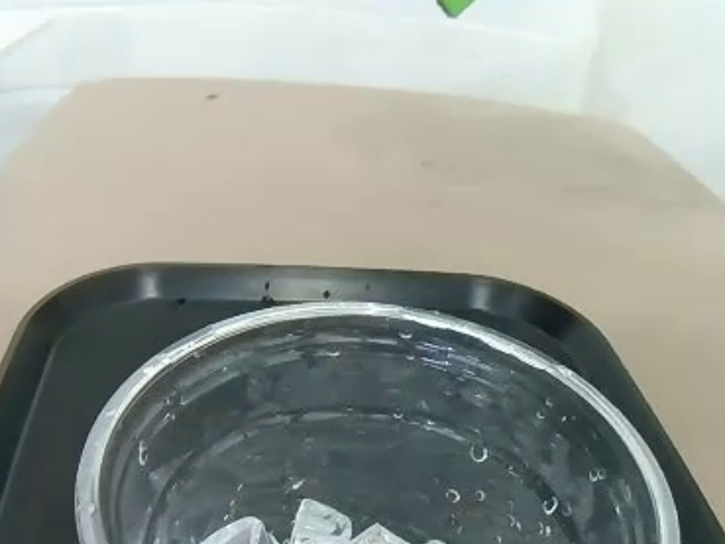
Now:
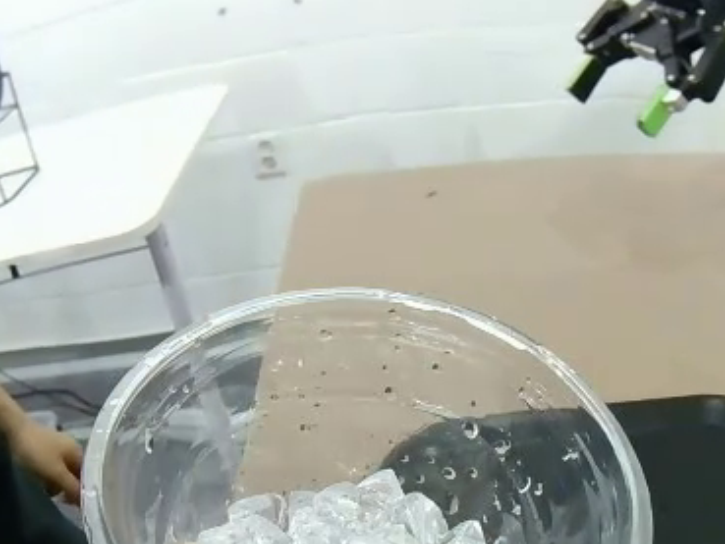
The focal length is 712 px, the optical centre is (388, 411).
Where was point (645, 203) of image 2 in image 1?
[447, 124]
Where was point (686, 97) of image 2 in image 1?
out of view
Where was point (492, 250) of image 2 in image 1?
[258, 138]
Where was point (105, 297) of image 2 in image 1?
out of view
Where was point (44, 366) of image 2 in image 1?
out of view
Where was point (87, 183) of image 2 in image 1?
out of view
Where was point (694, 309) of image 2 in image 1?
[482, 209]
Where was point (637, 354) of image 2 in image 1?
[402, 235]
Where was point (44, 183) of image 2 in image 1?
out of view
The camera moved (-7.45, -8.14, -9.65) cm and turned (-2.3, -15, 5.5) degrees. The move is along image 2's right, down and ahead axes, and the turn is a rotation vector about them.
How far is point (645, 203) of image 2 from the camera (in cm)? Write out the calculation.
Match in image 1: (447, 124)
Lens distortion: too large to triangulate
Estimated depth ~ 63.9 cm
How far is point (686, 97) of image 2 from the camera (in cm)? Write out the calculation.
Match in image 1: out of view, so can't triangulate
Estimated depth ~ 45.8 cm
